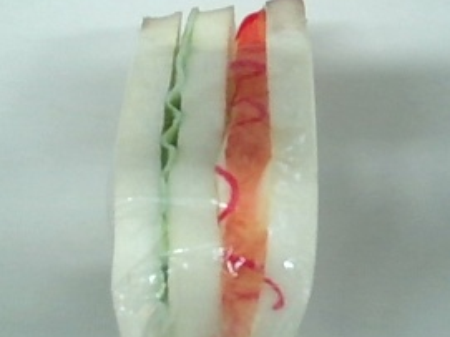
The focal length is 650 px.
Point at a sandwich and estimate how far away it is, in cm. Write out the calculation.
Pixel: (213, 271)
Edge pixels: (111, 280), (312, 285)
Size in pixels = sqrt((312 - 111)^2 + (285 - 280)^2) = 201 px
True size: about 4.2 cm
Distance = focal length * true size / size in pixels = 650 * 4.2 / 201 = 13.6 cm
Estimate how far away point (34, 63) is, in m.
0.237
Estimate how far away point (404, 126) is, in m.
0.248
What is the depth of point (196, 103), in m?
0.154
